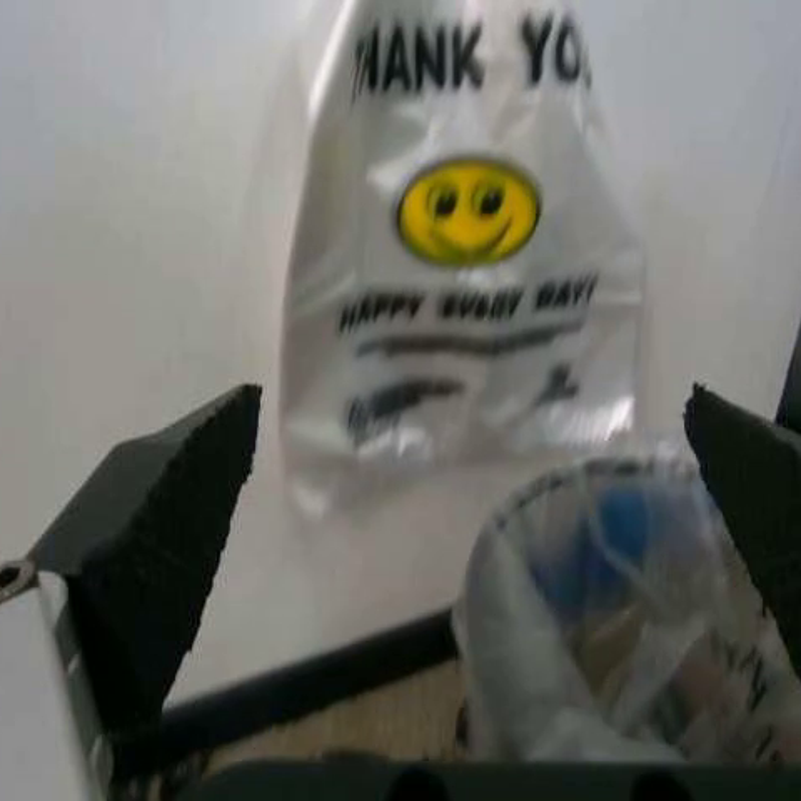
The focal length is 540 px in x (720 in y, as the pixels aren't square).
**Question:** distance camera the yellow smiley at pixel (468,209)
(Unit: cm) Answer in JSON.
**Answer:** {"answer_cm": 42}

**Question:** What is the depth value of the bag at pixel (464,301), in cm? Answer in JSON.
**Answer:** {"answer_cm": 43}

